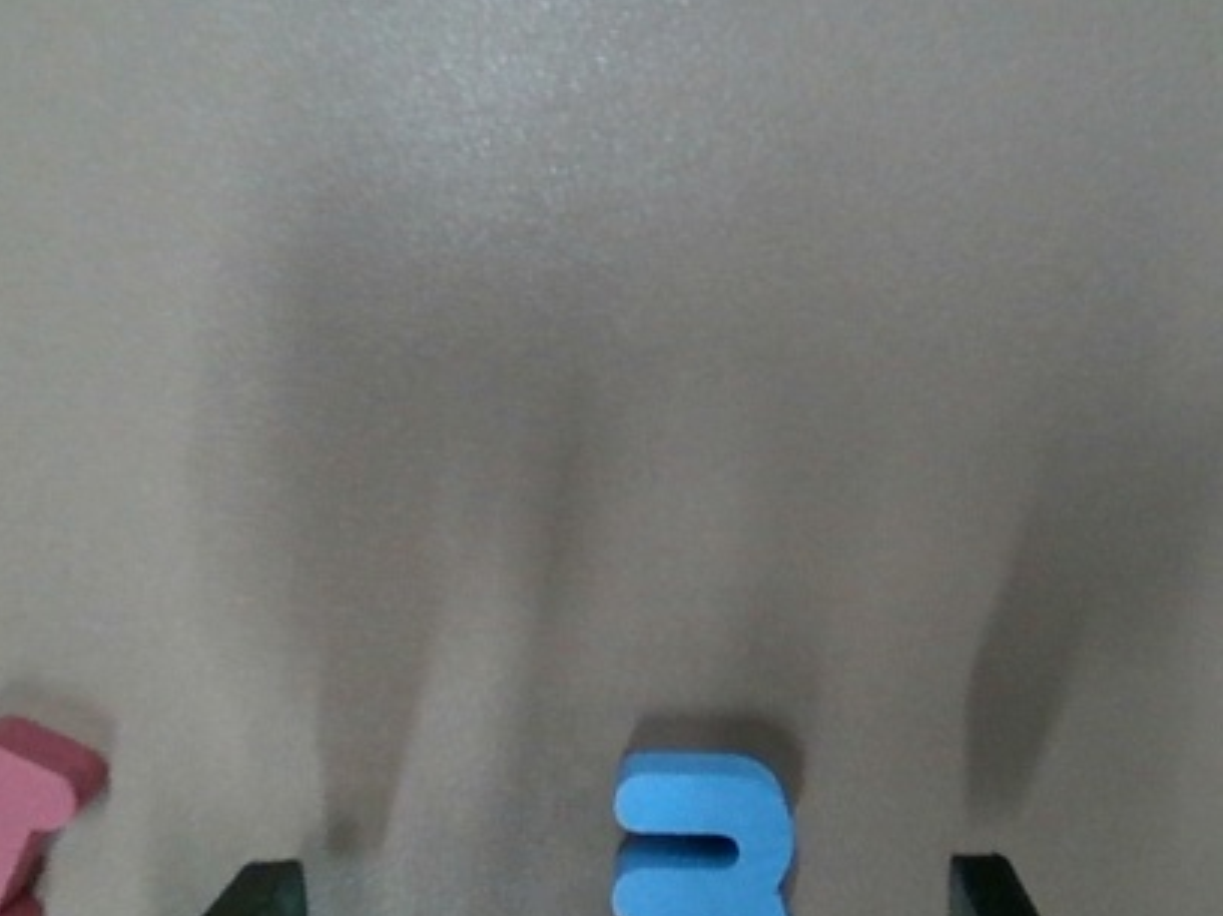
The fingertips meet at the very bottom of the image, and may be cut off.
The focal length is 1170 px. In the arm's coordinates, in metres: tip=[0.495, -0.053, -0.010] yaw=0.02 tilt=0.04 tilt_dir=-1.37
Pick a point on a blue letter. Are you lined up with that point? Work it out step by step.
Blue letter: pixel (704, 860)
Going straight down, the gripper lands at: (630, 881)
Gap right in the picture ≈ 0.010 m
Gap up in the picture ≈ 0.004 m
Picture right, in the arm's axes = (cos(yaw), sin(yaw)) = (cos(0.02), sin(0.02)) = (1.000, 0.020)
Picture up, in the arm's axes = (-sin(yaw), cos(yaw)) = (-0.020, 1.000)
Move = gap right × picture right + gap up × picture up = 0.010 × (1.000, 0.020) + 0.004 × (-0.020, 1.000) = (0.010, 0.004) m
Target = tip + move = (0.495, -0.053) + (0.010, 0.004) = (0.505, -0.049) m
Length of the move = √(0.010² + 0.004²) = 0.011 m
Lined up (within 0.02 m)? 0.011 < 0.02, so yes
